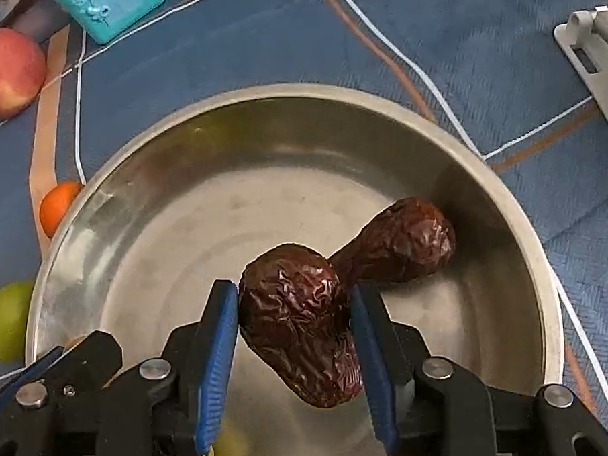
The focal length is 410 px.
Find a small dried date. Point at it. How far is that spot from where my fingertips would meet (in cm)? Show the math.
Where the fingertips would meet: pixel (294, 299), depth ≈ 12.9 cm
Small dried date: pixel (409, 241), depth ≈ 14.2 cm
Forward = object depth - fingertip depth = 14.2 - 12.9 = 1.3 cm
Right of the fingertips ≈ 4.1 cm
Down from the fingertips ≈ -1.7 cm
Straight-line distance = √(forward² + right² + down²) = √(1.3² + 4.1² + (-1.7)²) = 4.6 cm
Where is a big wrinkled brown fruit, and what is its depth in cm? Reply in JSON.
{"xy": [293, 305], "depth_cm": 11.2}
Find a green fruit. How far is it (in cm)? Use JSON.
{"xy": [3, 326], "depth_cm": 17.8}
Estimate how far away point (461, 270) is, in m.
0.155
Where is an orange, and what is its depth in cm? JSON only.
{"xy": [55, 205], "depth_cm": 19.7}
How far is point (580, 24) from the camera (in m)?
0.178
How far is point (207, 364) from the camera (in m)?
0.079
